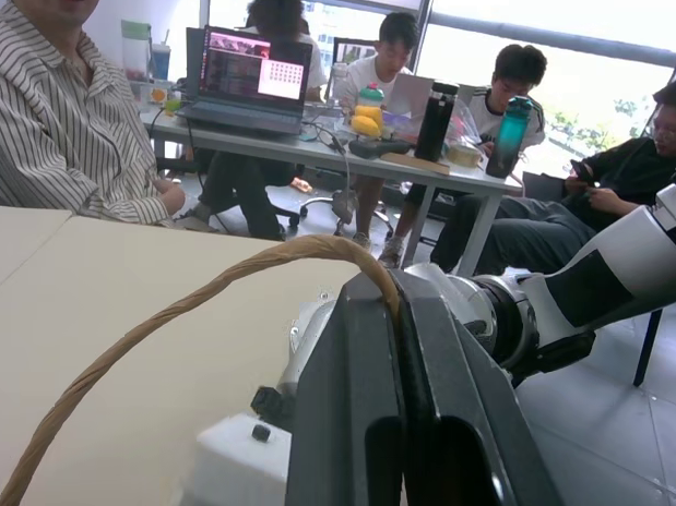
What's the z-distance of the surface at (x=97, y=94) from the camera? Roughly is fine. 0.92 m
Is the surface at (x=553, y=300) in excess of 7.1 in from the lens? yes
